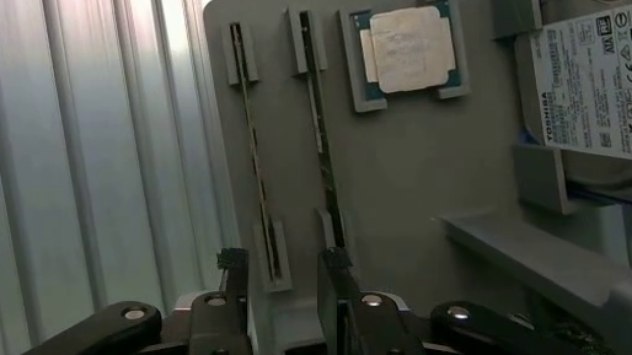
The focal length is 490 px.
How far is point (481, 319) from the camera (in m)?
0.098
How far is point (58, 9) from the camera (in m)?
0.276
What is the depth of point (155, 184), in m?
0.278
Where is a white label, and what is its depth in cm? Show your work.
Position in the image: (593, 59)
Opposite edges: (591, 15), (591, 152)
Span in the image = 152 - 15 = 137 px
Real span ~ 6.2 cm
Depth = focal length * real span / span in the image = 490 * 6.2 / 137 = 22.2 cm
